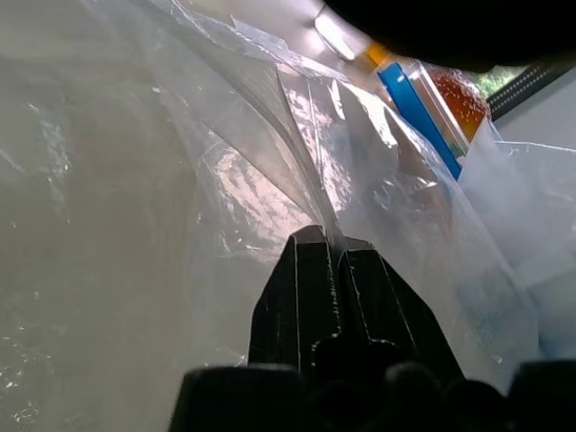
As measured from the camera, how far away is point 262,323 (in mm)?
67

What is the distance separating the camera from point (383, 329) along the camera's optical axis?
0.065m

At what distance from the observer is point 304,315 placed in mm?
67

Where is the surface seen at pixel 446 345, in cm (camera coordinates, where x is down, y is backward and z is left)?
(2.1, -6.4, -2.5)

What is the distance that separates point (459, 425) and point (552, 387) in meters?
0.015

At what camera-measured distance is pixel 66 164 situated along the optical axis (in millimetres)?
136

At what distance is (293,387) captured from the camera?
5.7cm

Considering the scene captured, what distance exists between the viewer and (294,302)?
7.0cm

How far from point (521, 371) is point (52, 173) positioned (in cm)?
13.4

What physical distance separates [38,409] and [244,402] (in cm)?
7.3

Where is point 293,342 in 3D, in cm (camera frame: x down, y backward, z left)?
(1.9, -6.3, -0.1)

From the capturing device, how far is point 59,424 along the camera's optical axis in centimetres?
9.9

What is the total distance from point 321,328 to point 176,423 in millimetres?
25

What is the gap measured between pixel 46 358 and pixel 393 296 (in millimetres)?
89

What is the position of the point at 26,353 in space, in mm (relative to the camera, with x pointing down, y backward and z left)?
(34, -102, 65)

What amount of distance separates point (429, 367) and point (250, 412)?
0.026 meters

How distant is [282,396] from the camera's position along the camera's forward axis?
0.180 feet

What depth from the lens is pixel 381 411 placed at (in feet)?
0.185
